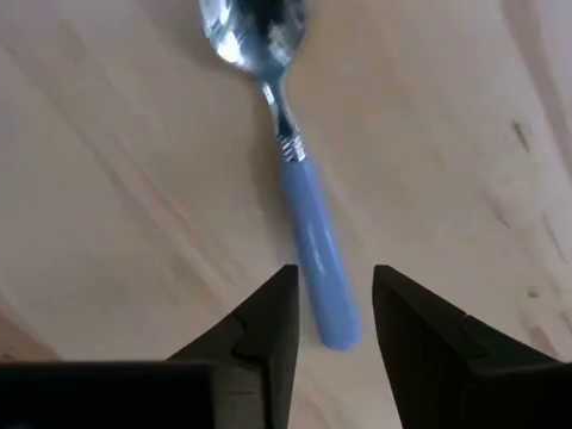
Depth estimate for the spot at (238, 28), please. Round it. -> Its depth is about 0.13 m.
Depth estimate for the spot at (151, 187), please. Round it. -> Its depth is about 0.16 m.
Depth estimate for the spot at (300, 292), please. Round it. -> Its depth is about 0.17 m.
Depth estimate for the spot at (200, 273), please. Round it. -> Its depth is about 0.17 m.
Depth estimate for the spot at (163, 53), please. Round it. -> Its depth is about 0.15 m.
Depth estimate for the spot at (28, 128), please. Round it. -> Its depth is about 0.15 m.
